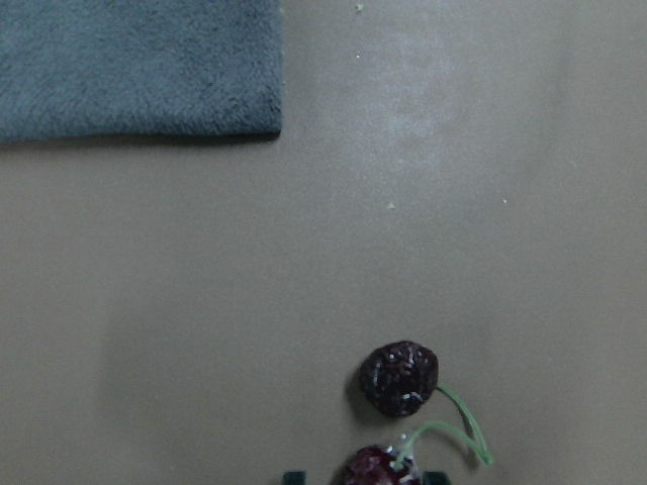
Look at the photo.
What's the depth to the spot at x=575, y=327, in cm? Looks like 18.1cm.
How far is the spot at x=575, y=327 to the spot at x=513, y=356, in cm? The distance is about 2.8cm.
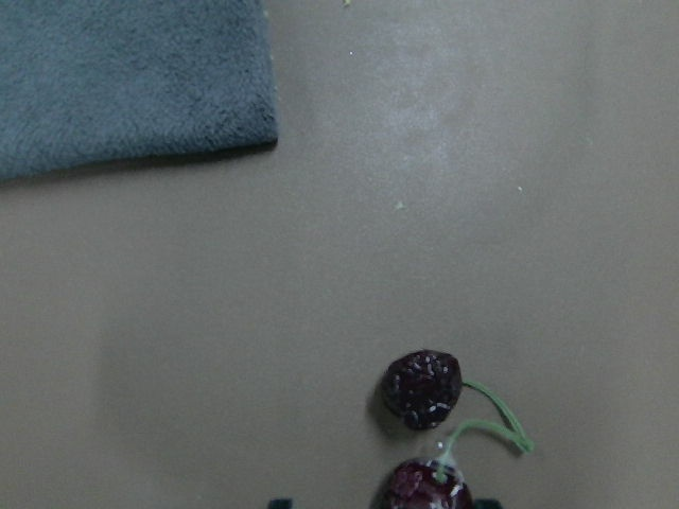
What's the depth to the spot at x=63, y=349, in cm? Looks like 16.7cm.
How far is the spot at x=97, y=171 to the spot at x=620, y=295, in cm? The distance is about 19.7cm.
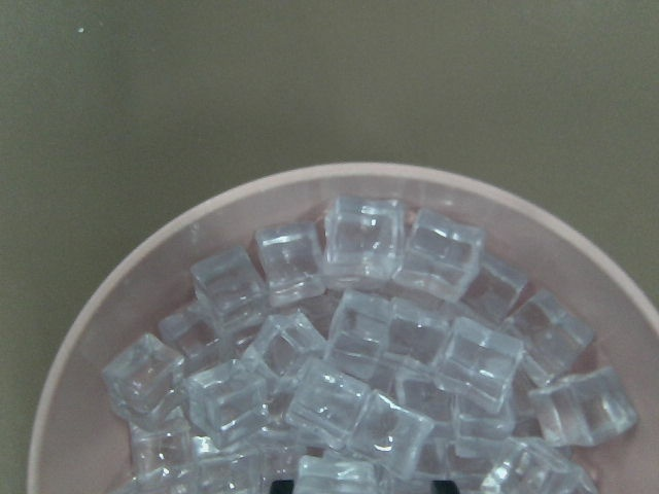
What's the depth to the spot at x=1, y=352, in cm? Looks like 24.4cm.
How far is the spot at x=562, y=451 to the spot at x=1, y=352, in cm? The distance is about 26.7cm.
